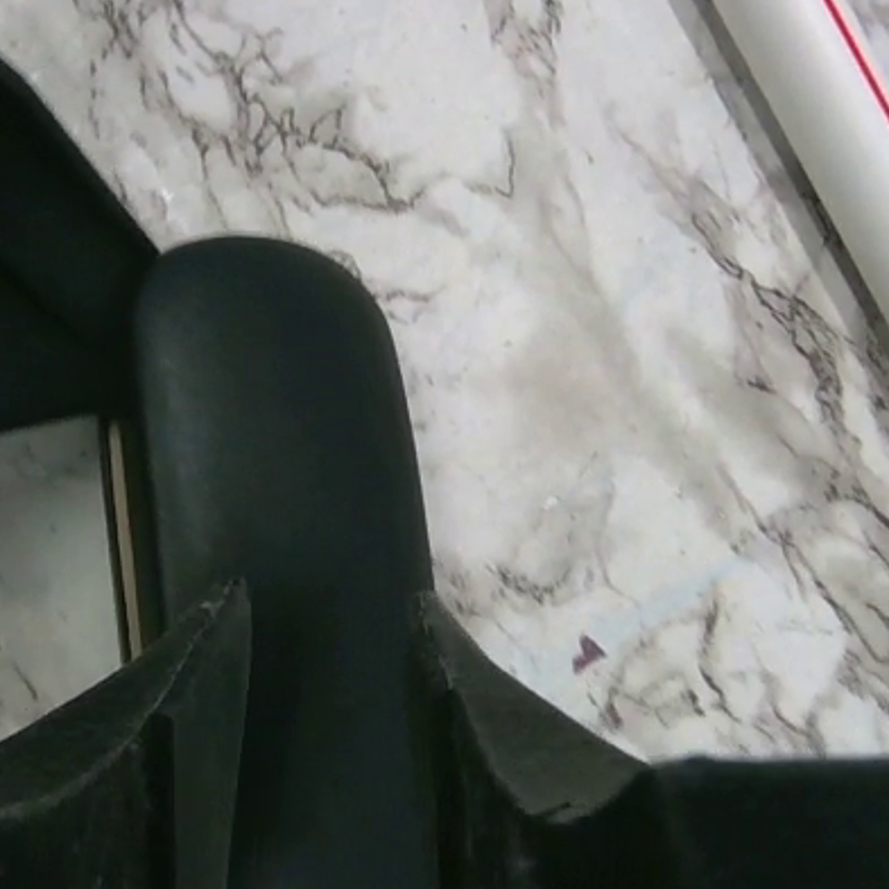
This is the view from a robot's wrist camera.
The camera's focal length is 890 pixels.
**how far sideways is the marble seen at <706, 530> from the tool tip
No need to be exact.**
96 mm to the right.

**how far forward along the gripper's axis is the marble seen at <706, 530> relative to the finger tips
No need to be exact.**
~60 mm.

